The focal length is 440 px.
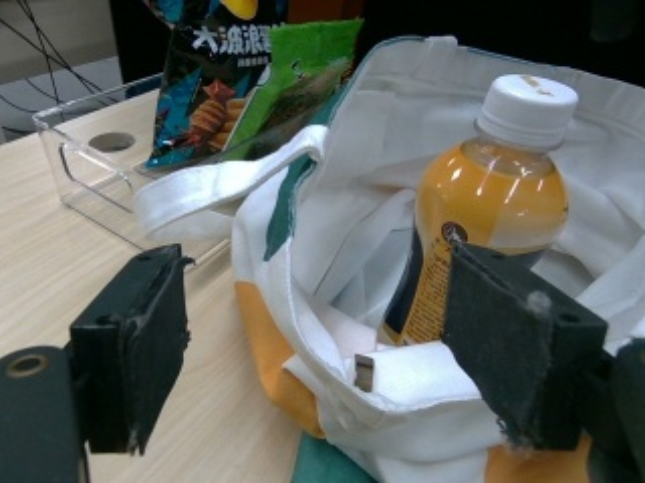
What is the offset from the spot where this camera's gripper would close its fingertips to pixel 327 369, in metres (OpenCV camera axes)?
(0.002, 0.035, 0.034)

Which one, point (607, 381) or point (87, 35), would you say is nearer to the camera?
point (607, 381)

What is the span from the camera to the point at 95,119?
0.497 meters

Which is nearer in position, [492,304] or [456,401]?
[492,304]

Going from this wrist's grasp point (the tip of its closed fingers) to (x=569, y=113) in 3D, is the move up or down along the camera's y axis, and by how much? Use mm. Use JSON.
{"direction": "up", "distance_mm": 53}

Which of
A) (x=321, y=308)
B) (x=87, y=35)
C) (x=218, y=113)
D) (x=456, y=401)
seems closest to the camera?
(x=456, y=401)

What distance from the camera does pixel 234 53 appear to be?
13.84 inches

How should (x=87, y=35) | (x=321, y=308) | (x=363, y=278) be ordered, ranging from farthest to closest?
(x=87, y=35) > (x=363, y=278) > (x=321, y=308)

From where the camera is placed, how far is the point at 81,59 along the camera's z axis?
1539 mm

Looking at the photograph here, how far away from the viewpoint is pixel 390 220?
36.6 centimetres

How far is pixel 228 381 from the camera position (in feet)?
0.811

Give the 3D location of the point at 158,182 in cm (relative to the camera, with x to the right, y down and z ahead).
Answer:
(-8.0, -2.9, 20.7)

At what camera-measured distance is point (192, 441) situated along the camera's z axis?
217mm

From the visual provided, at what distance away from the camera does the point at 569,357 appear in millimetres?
70

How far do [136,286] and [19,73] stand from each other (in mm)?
1734

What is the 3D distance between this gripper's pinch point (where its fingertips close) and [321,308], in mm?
138

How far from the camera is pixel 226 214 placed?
1.036 feet

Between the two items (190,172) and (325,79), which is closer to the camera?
(190,172)

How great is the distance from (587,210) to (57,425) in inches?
13.89

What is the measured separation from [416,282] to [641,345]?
0.495 feet

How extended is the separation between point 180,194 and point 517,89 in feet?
0.475

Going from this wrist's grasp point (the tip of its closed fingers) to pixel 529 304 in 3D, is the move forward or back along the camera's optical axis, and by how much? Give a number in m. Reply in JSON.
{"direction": "back", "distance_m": 0.038}

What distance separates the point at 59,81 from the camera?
4.940 feet

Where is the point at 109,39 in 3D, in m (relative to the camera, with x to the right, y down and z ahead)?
(-0.816, -0.778, 1.602)

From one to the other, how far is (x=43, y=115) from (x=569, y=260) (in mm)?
416

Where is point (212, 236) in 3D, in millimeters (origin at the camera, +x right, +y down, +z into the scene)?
(-82, -4, 318)

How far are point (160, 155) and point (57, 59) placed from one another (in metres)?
1.427
